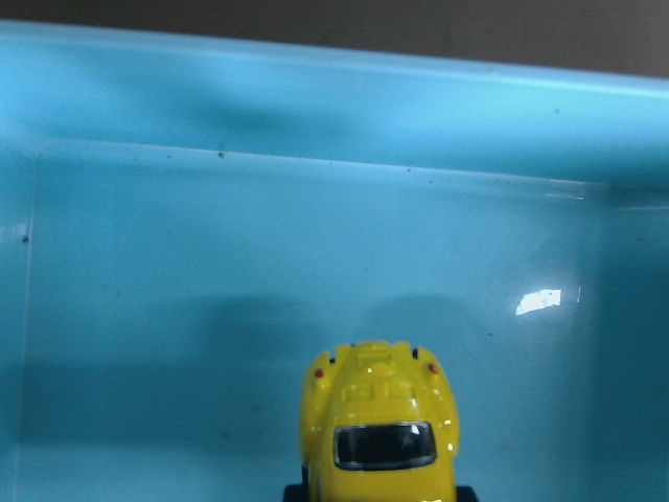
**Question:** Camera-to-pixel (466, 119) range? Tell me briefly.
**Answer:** Its depth is about 15.3 centimeters.

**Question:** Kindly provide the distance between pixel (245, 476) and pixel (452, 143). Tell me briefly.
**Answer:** Around 16.9 centimeters.

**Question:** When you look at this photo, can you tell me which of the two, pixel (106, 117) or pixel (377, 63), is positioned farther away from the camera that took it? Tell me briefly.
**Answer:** Pixel (106, 117), I'd say.

